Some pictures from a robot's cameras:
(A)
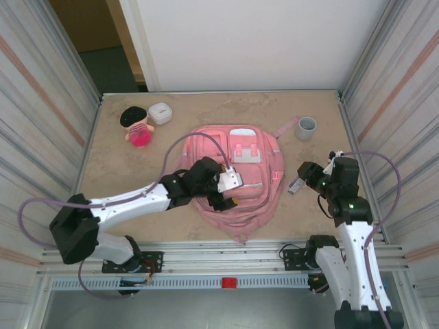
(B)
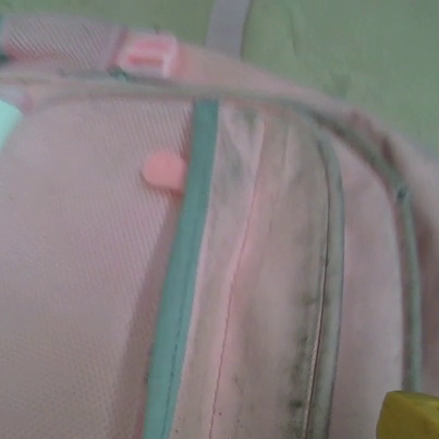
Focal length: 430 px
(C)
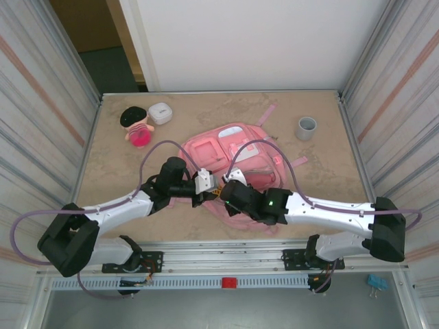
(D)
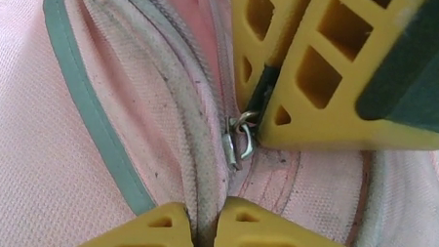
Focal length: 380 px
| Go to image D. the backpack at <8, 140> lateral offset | left by 83 millimetres |
